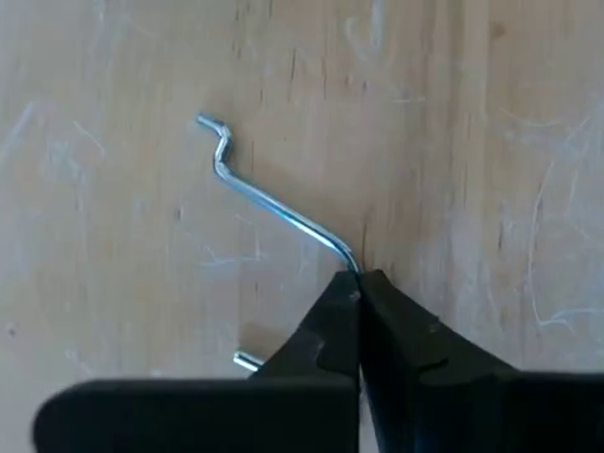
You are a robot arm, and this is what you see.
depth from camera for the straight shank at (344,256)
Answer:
9.2 cm
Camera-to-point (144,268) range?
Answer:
9.2 cm
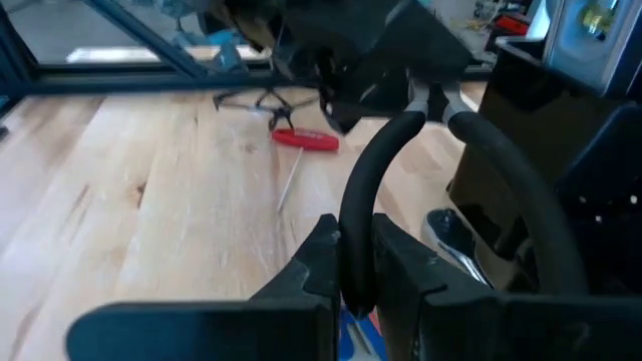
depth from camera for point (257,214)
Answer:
29.2 cm
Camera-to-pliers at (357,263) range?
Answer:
9.2 cm
